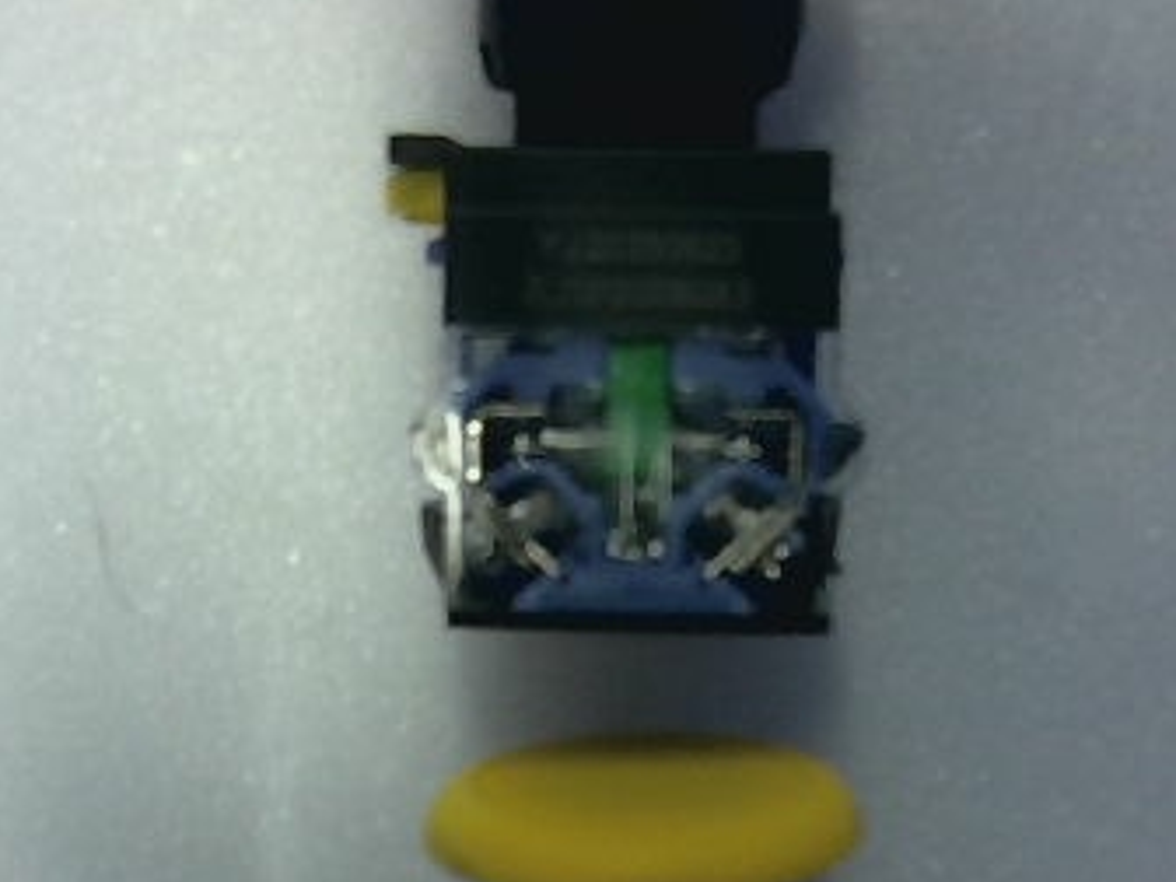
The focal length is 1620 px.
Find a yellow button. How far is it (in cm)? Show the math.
Pixel: (614, 820)
Endpoints: (428, 830), (854, 811)
Apparent size = √((854 - 428)² + (830 - 811)²) = 426 px
True size ≈ 4.0 cm
Depth = focal length × true size / apparent size = 1620 × 4.0 / 426 = 15.2 cm
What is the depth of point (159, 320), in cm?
16.6
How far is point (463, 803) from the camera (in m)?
0.151
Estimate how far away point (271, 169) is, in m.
0.165
